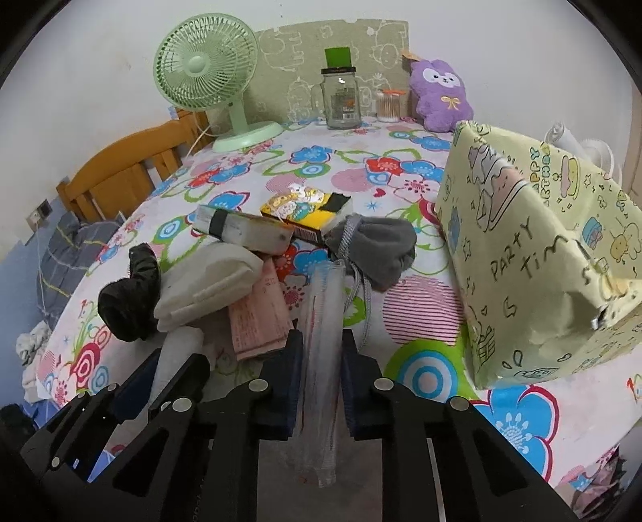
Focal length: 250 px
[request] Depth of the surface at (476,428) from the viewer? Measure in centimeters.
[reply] The depth is 5.2 cm.
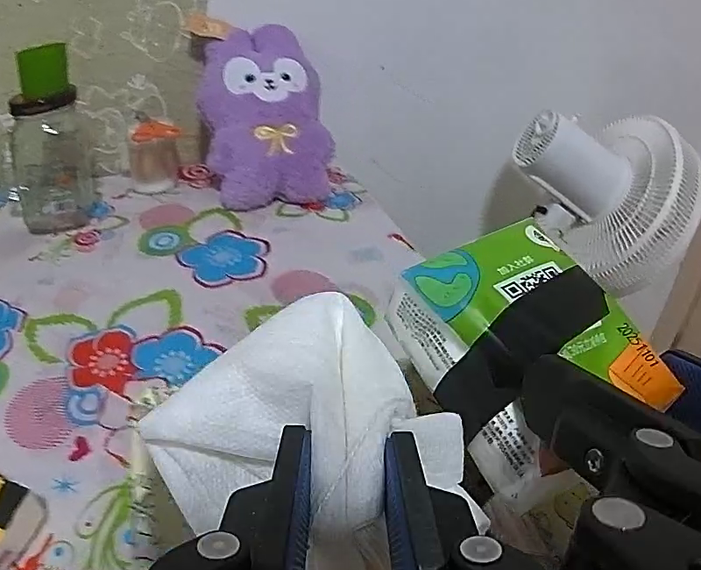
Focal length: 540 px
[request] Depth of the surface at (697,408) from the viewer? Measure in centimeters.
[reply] The depth is 11.9 cm.
